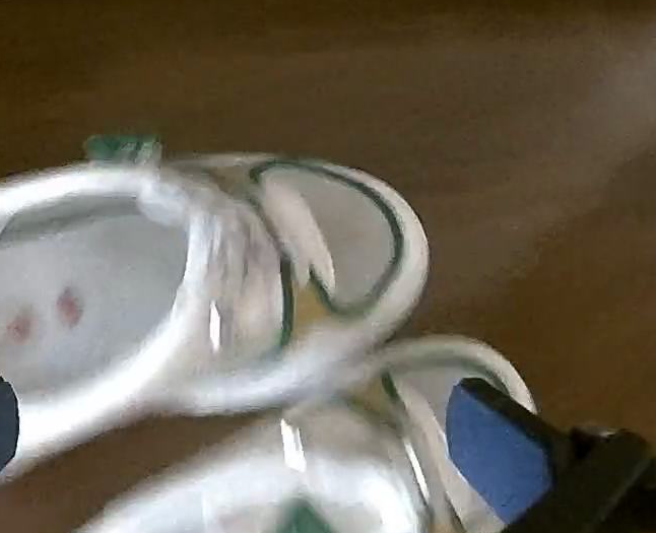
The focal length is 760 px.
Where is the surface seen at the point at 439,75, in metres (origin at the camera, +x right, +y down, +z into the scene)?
(0.064, -0.107, 0.418)

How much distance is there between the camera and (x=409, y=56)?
0.41m

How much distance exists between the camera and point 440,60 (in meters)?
0.42

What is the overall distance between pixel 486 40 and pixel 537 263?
6.30 inches

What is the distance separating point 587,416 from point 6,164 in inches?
11.20

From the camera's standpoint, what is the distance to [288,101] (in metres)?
0.36

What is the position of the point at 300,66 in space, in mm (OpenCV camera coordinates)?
(-13, -101, 374)

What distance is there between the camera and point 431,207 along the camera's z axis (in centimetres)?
36.8

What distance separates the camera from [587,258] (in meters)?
0.40

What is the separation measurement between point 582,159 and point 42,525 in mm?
358

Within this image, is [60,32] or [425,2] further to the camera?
[425,2]

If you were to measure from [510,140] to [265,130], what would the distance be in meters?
0.15

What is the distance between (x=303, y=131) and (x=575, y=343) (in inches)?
6.67

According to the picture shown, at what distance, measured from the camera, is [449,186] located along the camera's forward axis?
0.38 m

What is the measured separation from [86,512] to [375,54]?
280 millimetres

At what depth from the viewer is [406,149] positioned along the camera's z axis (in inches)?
14.93

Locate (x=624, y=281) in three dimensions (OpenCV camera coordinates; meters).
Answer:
(0.165, 0.010, 0.401)

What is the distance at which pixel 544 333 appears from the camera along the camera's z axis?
357 mm

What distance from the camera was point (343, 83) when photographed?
38.3cm
